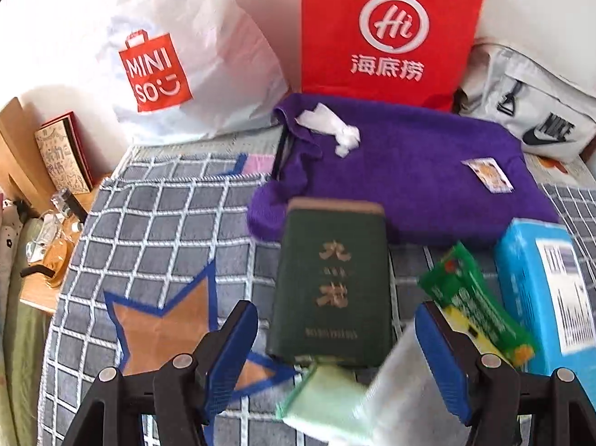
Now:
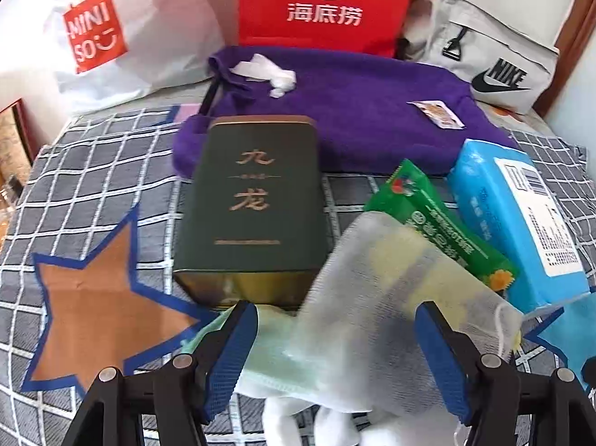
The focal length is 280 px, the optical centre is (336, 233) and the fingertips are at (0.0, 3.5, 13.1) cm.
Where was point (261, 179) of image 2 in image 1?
[342, 275]
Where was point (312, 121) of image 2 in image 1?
[382, 208]
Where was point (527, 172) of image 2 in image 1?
[563, 250]
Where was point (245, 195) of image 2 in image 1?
[328, 290]
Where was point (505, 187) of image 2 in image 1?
[541, 271]
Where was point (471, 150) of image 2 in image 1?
[516, 231]
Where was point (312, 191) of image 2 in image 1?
[383, 287]
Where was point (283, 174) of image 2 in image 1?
[359, 270]
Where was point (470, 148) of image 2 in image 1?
[516, 229]
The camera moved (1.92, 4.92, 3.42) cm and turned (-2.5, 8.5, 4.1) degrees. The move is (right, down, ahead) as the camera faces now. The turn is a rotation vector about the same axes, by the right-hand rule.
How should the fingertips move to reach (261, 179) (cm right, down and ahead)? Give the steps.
In image 1: (342, 275)
Lens distortion: small
With the camera's turn undone = (342, 275) rotated by (2.5, -8.5, -4.1) degrees = (303, 264)
Shift in y = 264 - 179 = 85 px
Pixels from centre = 264 - 233 = 31 px
Depth = (focal length * move down - pixels from centre * move ahead) / shift = (280 * 4.92 - 31 * 3.42) / 85 = (1377.6 - 106.02) / 85 = 1271.58 / 85 = 15.0 cm
Right of the camera ≈ -4.1 cm
Down from the camera ≈ -3.0 cm
Offset = (right, down, depth) - fingertips = (-4.1, -3.0, 15.0) - (0.0, 3.5, 13.1) = (-4.1, -6.5, 1.9) cm
Would the fingertips close on that exact spot? no
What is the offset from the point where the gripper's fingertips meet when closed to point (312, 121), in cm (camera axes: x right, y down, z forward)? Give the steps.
In image 1: (382, 208)
Lens distortion: too large to triangulate
Estimated depth ≈ 18.6 cm
Right of the camera ≈ -1.7 cm
Down from the camera ≈ -8.0 cm
Offset = (right, down, depth) - fingertips = (-1.7, -8.0, 18.6) - (0.0, 3.5, 13.1) = (-1.7, -11.5, 5.5) cm
Would the fingertips close on that exact spot? no
